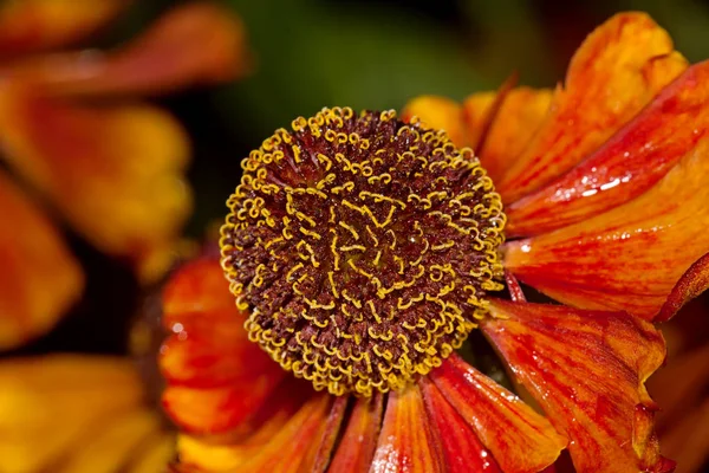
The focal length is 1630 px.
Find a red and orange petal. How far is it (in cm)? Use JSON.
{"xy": [596, 98], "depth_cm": 10.6}
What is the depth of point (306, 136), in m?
0.104
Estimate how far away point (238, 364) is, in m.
0.114
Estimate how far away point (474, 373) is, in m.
0.104
